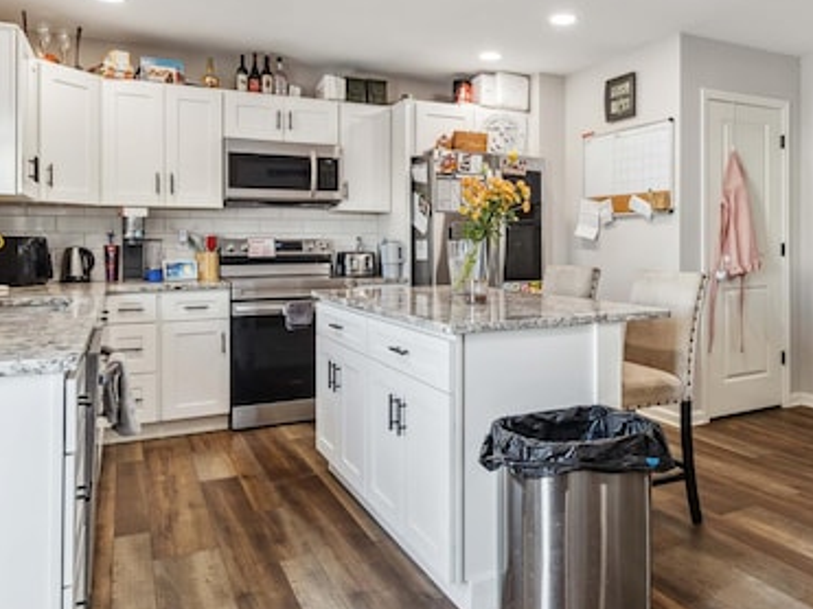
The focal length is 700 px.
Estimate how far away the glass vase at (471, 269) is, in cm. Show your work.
Edge pixels: (469, 238), (469, 299)
Physical span ≈ 25.4 cm
Span in the image = 299 - 238 = 61 px
Distance from the camera = focal length × physical span / span in the image = 700 × 25.4 / 61 = 291.5 cm
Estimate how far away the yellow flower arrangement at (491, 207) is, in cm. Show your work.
Edge pixels: (459, 207), (531, 207)
Physical span ≈ 28.6 cm
Span in the image = 531 - 459 = 72 px
Distance from the camera = focal length × physical span / span in the image = 700 × 28.6 / 72 = 278.1 cm
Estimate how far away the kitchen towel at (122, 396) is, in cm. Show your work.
Edge pixels: (106, 354), (124, 436)
Physical span ≈ 30.5 cm
Span in the image = √((124 - 106)² + (436 - 354)²) = 84 px
Distance from the camera = focal length × physical span / span in the image = 700 × 30.5 / 84 = 254.2 cm
